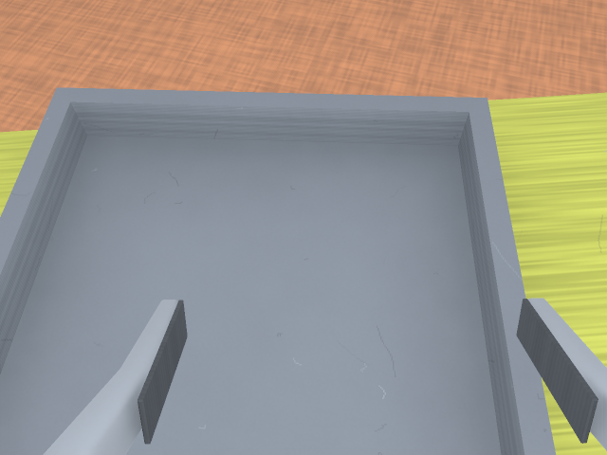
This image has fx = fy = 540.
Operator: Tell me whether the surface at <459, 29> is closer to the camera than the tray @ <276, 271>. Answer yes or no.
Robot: no
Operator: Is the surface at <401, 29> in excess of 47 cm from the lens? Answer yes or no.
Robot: no
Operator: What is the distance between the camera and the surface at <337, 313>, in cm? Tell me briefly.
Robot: Relative to the camera, the surface at <337, 313> sits at a depth of 16.4 cm.
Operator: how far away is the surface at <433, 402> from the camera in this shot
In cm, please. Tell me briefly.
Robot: The camera sees the surface at <433, 402> at a depth of 14.9 cm.
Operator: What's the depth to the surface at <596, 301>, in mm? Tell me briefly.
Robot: From where the picture was taken, the surface at <596, 301> is about 168 mm away.
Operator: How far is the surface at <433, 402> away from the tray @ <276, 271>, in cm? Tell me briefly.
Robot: The direct distance between the surface at <433, 402> and the tray @ <276, 271> works out to 6.1 cm.
